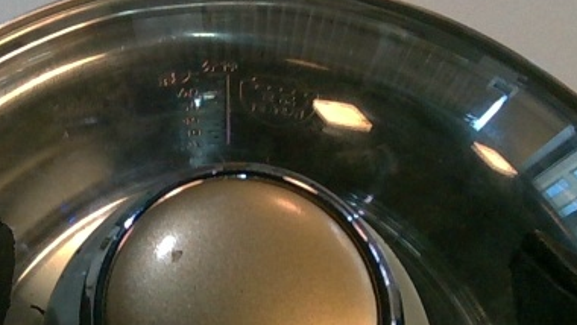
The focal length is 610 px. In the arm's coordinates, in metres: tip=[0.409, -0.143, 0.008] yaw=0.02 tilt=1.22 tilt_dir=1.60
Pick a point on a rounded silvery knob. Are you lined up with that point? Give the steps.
Rounded silvery knob: pixel (237, 292)
Spot straight below the gripper: (257, 244)
Offset right in the image ~ -0.004 m
Offset up in the image ~ -0.014 m
Image right, in the arm's axes = (cos(yaw), sin(yaw)) = (cos(0.02), sin(0.02)) = (1.000, 0.020)
Image up, in the arm's axes = (-sin(yaw), cos(yaw)) = (-0.020, 1.000)
Move = offset right * image right + offset up * image up = -0.004 * (1.000, 0.020) + (-0.014) * (-0.020, 1.000) = (-0.004, -0.014) m
New position = tip + move = (0.409, -0.143) + (-0.004, -0.014) = (0.405, -0.157) m
Length of the move = sqrt((-0.004)**2 + (-0.014)**2) = 0.015 m
Lined up (within 0.02 m)? 0.015 < 0.02, so yes
